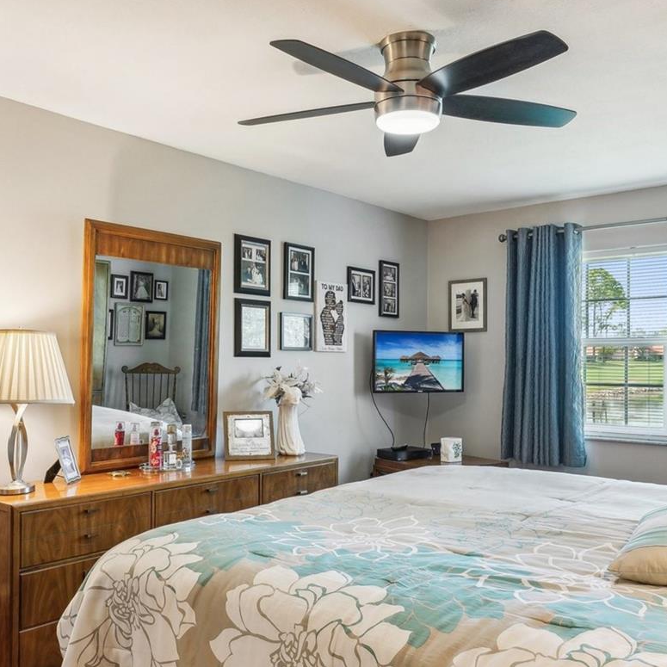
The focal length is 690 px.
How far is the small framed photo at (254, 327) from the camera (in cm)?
431.2
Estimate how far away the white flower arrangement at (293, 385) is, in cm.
432.0
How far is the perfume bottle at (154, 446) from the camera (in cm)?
351.8
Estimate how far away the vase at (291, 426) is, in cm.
421.1
